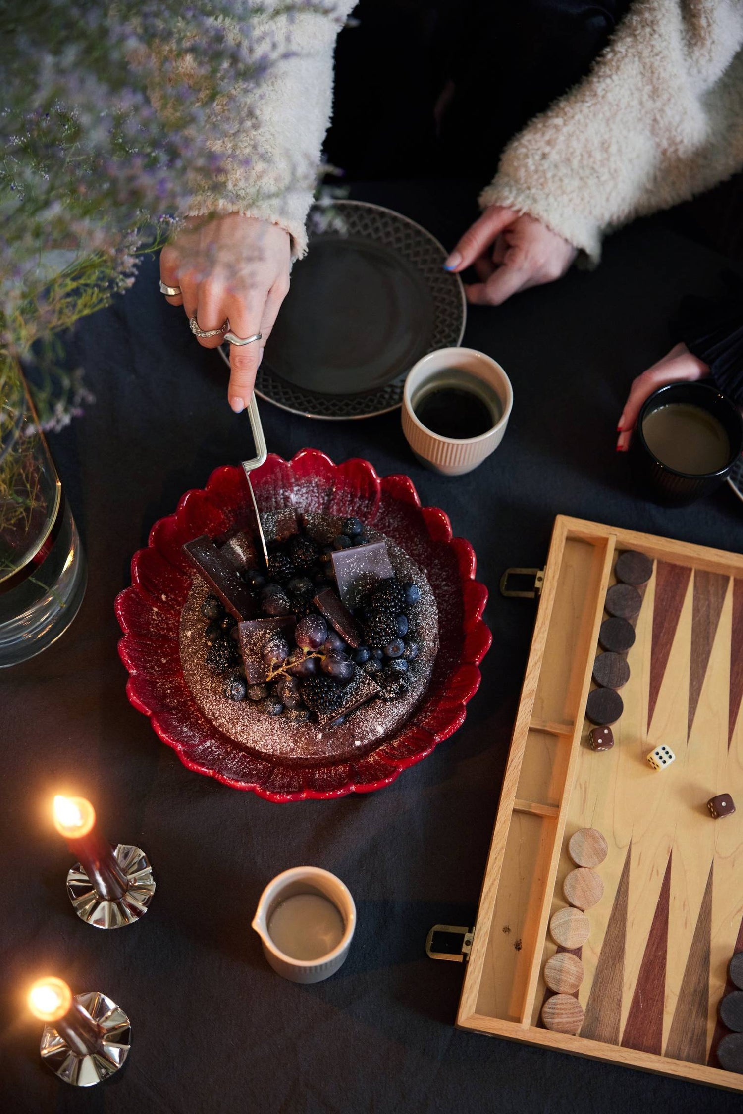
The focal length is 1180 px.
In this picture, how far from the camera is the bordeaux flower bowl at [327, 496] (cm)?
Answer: about 89.8 cm
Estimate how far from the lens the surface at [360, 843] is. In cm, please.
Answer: about 81.5 cm
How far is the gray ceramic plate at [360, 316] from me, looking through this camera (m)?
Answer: about 0.969 m
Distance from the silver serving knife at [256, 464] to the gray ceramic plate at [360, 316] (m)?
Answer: about 0.189 m
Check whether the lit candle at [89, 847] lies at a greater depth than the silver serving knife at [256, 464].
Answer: nope
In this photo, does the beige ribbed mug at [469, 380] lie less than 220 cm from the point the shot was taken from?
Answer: yep
